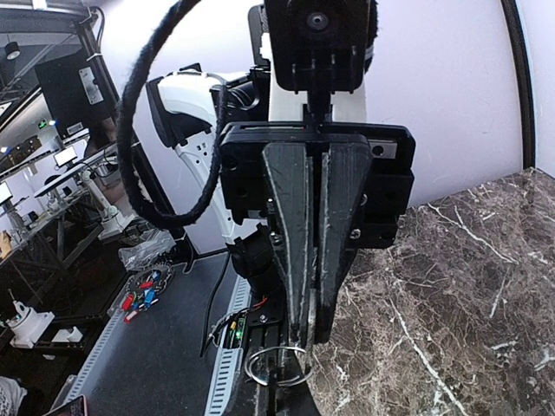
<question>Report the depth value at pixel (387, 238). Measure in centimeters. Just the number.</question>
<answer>16</answer>
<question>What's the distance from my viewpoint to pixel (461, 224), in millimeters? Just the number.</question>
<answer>535</answer>
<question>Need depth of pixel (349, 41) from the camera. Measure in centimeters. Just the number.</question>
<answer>9</answer>
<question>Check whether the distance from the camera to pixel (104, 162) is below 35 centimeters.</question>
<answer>no</answer>
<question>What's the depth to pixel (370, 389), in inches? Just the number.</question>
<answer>13</answer>
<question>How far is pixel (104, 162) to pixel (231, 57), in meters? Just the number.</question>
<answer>0.53</answer>
